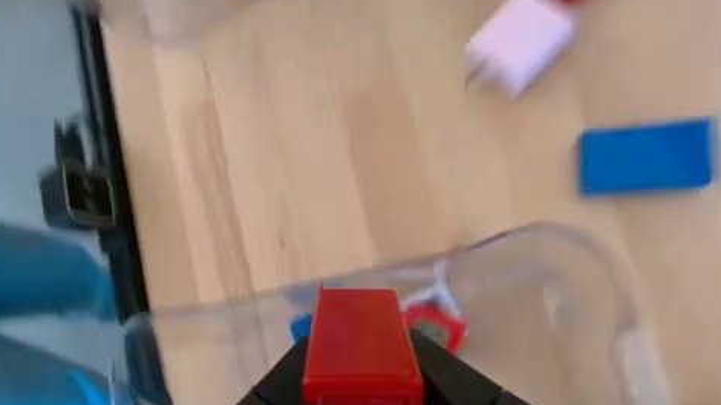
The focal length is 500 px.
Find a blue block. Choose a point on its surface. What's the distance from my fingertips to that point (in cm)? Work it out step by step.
Where the fingertips would meet: pixel (369, 351), depth ≈ 10.9 cm
Blue block: pixel (645, 159), depth ≈ 26.8 cm
Forward = object depth - fingertip depth = 26.8 - 10.9 = 15.9 cm
Right of the fingertips ≈ 16.6 cm
Down from the fingertips ≈ -7.7 cm
Total distance = √(forward² + right² + down²) = √(15.9² + 16.6² + (-7.7)²) = 24.2 cm
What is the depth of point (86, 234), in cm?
38.5
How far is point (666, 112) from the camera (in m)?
0.278
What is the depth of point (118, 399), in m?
0.402
